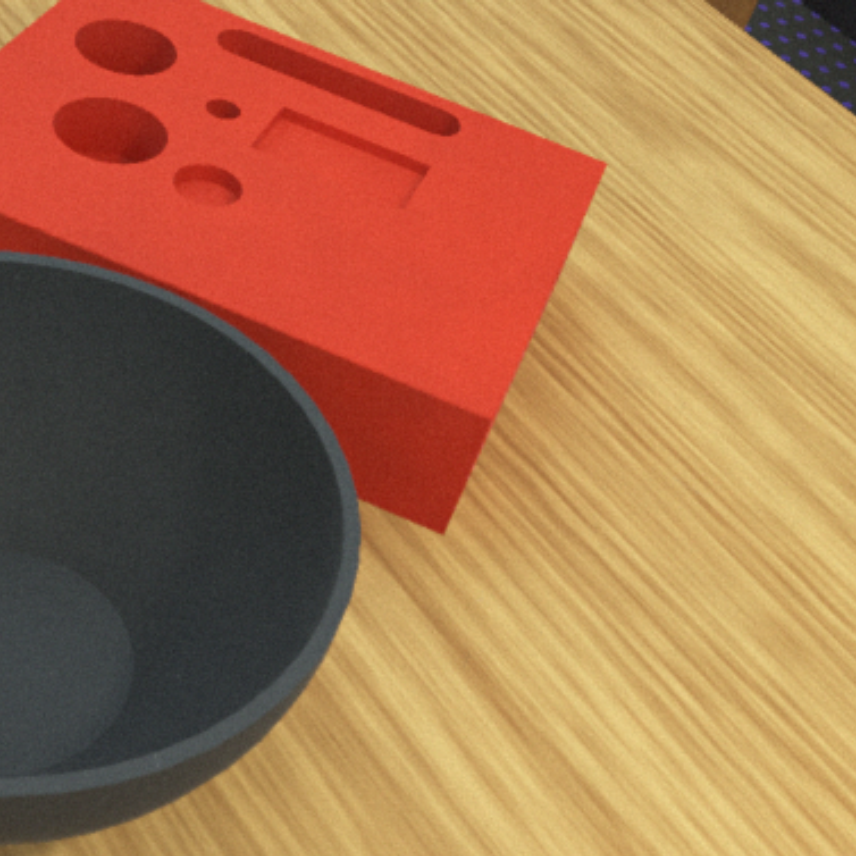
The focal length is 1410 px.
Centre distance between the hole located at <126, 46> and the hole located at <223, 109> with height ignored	1.8 inches
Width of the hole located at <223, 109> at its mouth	0.5 inches
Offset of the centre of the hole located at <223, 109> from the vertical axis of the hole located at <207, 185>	1.9 inches
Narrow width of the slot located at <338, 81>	0.7 inches
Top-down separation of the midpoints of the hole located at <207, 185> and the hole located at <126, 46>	3.3 inches
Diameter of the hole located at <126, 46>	1.5 inches
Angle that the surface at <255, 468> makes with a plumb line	21 degrees
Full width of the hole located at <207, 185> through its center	0.9 inches
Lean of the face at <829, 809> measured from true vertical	90 degrees
